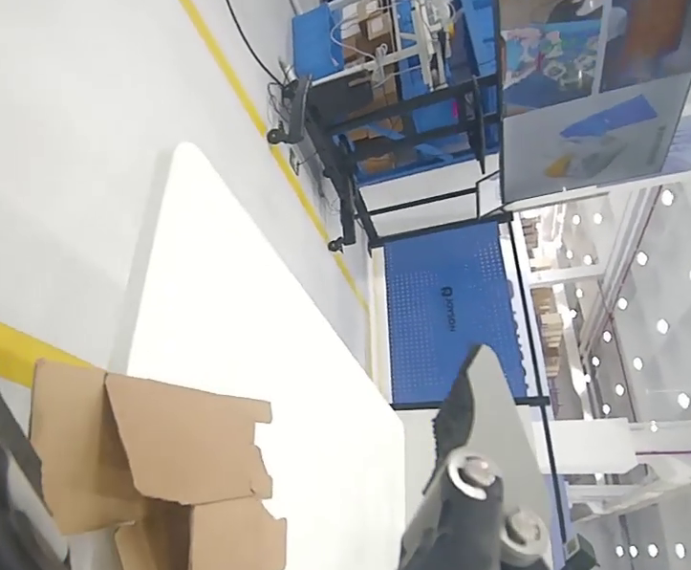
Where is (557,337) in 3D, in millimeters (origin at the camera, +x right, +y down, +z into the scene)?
(2206, 564, 5384)

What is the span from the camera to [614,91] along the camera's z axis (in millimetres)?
2405

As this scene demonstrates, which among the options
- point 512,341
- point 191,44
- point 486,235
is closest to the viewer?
point 191,44

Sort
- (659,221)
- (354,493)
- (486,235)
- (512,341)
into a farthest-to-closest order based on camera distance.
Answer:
(659,221)
(486,235)
(512,341)
(354,493)

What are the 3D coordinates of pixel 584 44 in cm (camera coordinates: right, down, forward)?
(97.8, -99.4, 219.2)

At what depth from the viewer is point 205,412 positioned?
0.938 ft

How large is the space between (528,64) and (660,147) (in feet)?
3.241

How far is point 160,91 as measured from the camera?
1.366 meters

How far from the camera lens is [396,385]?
3708 millimetres

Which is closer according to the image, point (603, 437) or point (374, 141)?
point (374, 141)

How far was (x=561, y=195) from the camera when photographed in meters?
3.512

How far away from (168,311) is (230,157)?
164.0 centimetres

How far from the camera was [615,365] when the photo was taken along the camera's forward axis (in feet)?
18.738

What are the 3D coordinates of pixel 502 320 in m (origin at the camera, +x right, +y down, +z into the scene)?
(1.141, 0.275, 3.724)

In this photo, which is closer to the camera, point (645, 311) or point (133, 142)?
point (133, 142)

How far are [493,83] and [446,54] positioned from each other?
0.429 m

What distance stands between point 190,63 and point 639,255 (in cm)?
556.2

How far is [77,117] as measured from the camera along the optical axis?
39.26 inches

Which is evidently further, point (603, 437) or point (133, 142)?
point (603, 437)

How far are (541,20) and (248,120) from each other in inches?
48.74

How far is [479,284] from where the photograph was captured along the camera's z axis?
3906 millimetres

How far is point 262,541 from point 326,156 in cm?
264.7

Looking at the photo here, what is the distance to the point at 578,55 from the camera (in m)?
2.242
